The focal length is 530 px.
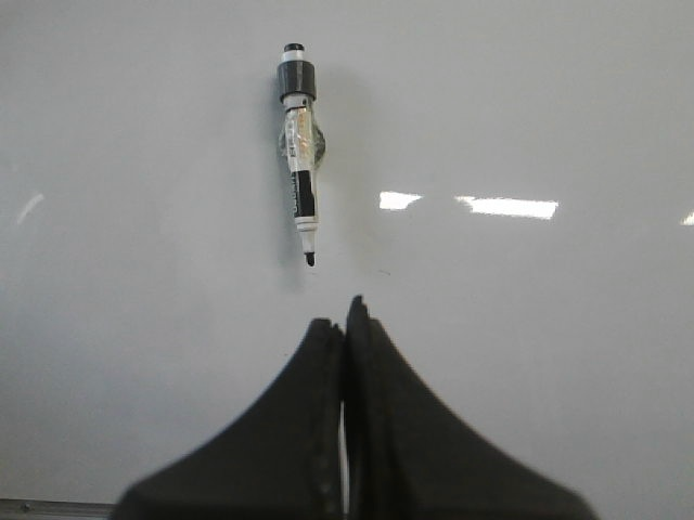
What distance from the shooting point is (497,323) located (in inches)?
14.02

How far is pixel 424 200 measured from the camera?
35.7 centimetres

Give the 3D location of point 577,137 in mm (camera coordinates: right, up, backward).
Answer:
(154, 66, -359)

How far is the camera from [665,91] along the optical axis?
14.18 inches

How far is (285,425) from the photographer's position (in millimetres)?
75

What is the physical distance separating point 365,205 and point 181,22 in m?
0.173

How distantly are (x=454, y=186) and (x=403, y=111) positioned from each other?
62 millimetres

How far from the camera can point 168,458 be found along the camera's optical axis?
0.354 metres

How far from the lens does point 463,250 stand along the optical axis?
1.170 ft

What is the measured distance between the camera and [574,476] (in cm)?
35.4

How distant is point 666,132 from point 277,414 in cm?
37.1

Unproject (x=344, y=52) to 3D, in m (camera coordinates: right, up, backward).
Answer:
(-0.002, 0.123, -0.358)

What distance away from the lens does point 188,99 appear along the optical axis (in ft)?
1.164

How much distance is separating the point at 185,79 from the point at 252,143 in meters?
0.061

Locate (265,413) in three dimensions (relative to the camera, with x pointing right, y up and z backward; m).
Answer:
(-0.012, -0.026, -0.080)

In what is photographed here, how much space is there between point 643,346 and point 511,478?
34.6 cm

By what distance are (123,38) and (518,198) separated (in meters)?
0.284

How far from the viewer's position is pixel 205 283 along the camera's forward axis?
1.161 ft
